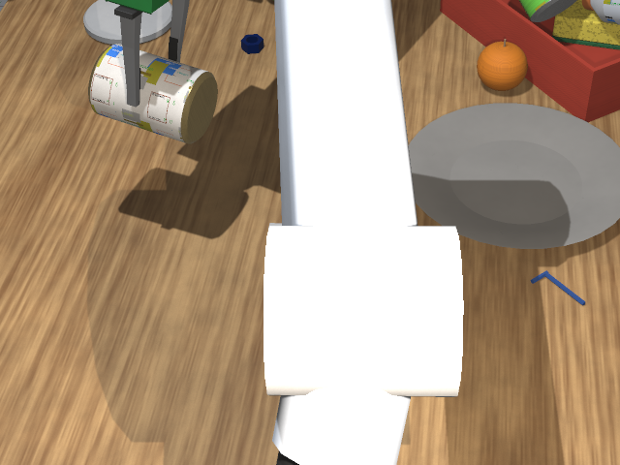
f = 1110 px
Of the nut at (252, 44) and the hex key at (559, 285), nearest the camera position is the hex key.
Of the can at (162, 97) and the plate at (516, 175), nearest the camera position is the can.
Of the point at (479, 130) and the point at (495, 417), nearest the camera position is the point at (495, 417).
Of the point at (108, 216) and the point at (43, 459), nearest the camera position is the point at (43, 459).
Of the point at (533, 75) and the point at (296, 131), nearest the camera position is the point at (296, 131).
